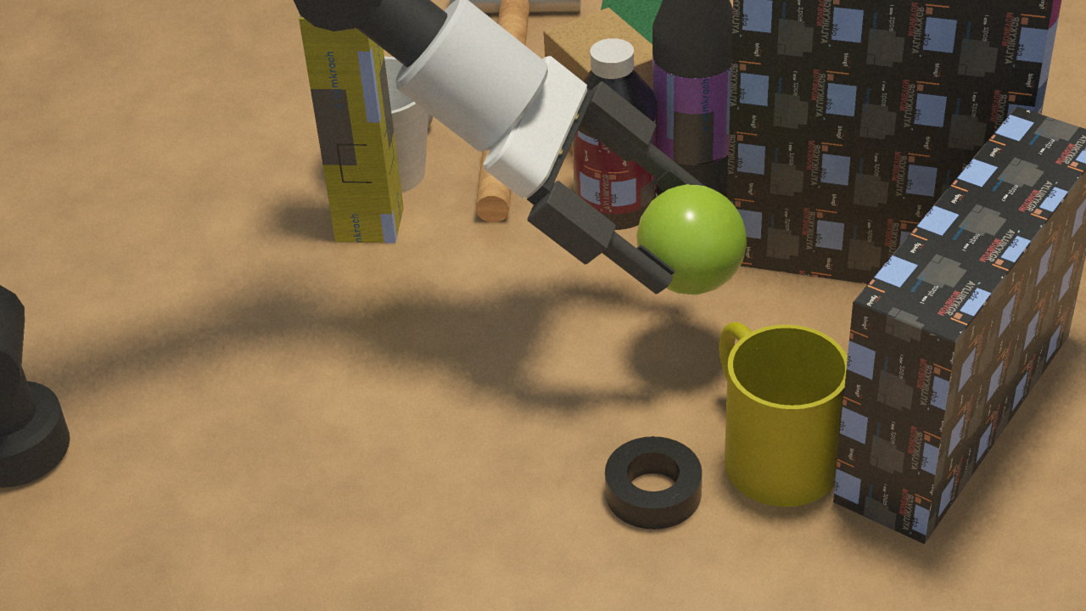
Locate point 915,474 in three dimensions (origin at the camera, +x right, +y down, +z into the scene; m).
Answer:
(0.214, 0.097, 0.999)

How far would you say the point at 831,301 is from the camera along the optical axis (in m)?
1.19

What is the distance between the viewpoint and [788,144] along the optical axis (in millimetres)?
1143

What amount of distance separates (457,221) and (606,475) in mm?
293

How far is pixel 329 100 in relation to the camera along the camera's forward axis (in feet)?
3.87

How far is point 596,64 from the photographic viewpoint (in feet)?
3.90

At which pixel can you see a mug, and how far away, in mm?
(777, 435), 1017 mm

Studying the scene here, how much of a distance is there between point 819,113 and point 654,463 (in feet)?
0.82

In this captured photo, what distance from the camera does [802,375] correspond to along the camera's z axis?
1.07 metres

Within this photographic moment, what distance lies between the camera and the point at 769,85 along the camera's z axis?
3.663 ft

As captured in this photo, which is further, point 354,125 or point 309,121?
point 309,121

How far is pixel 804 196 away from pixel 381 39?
1.038 feet

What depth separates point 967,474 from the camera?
1.06m

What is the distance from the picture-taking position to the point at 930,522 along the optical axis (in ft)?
3.35

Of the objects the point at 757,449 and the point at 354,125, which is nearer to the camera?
the point at 757,449

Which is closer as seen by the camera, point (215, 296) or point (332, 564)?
point (332, 564)

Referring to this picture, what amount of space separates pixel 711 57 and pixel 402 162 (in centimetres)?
24.7

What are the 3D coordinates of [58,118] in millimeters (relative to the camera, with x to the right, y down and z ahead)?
(-390, -151, 1398)
